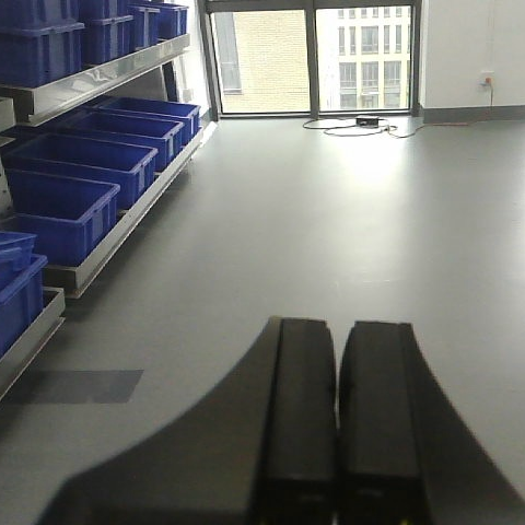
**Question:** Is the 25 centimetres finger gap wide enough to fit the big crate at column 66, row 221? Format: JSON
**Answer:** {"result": false}

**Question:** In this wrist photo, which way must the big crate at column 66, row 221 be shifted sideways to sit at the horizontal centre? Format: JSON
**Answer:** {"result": "right"}

